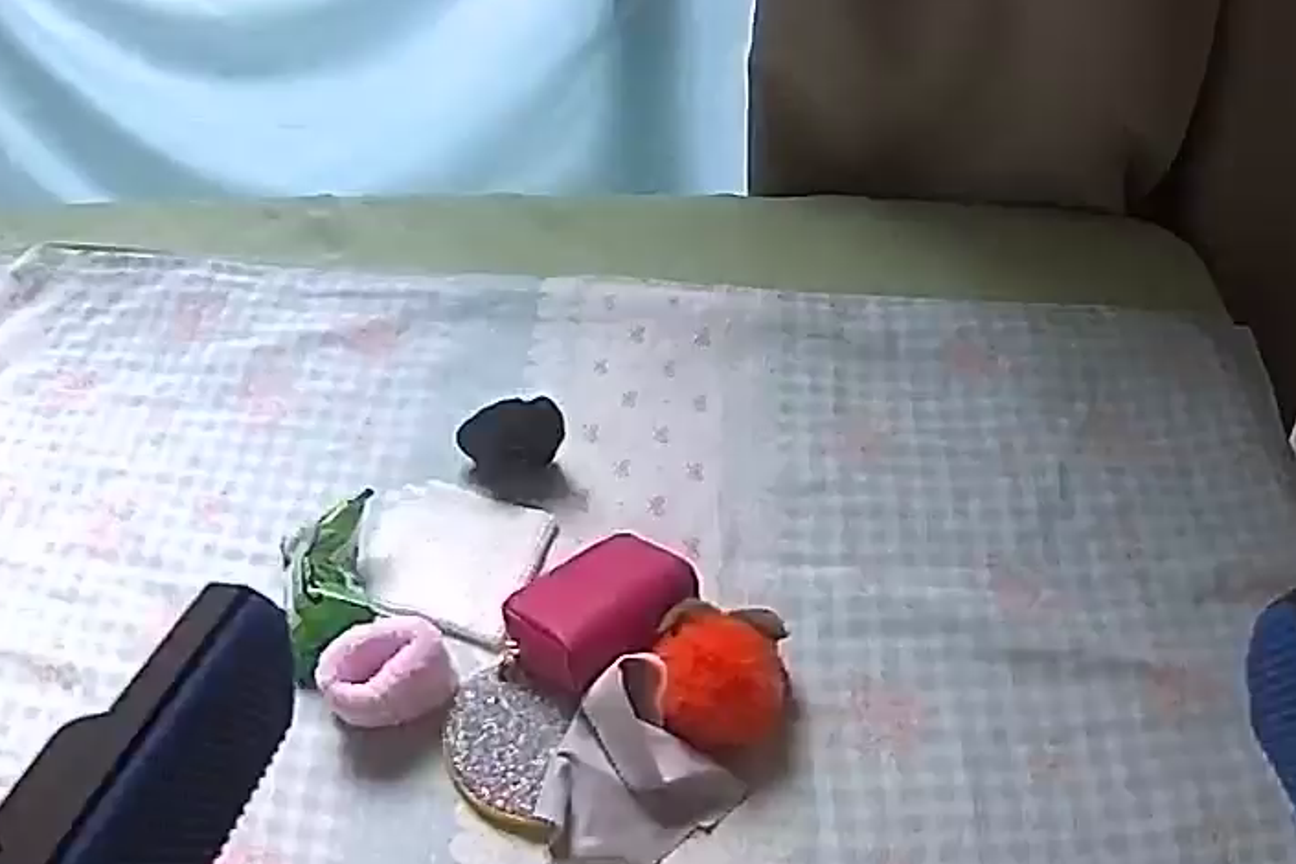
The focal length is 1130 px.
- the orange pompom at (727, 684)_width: 0.066 m
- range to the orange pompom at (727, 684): 0.552 m
